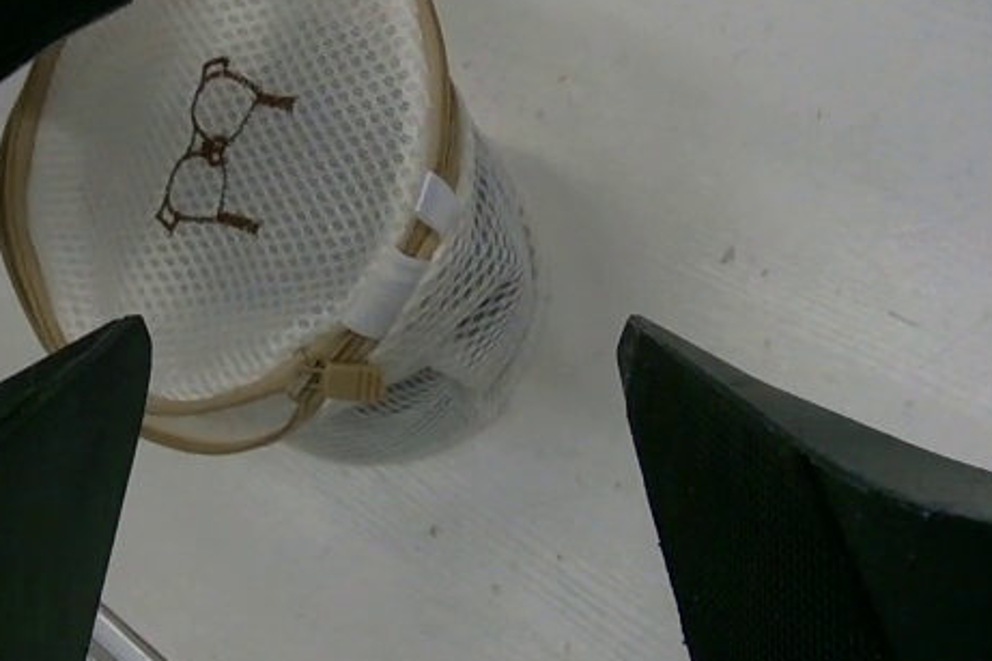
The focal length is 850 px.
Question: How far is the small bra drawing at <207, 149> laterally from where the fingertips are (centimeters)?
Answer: 5.1 cm to the left

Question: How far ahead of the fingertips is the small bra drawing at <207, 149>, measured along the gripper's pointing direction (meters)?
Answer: 0.091 m

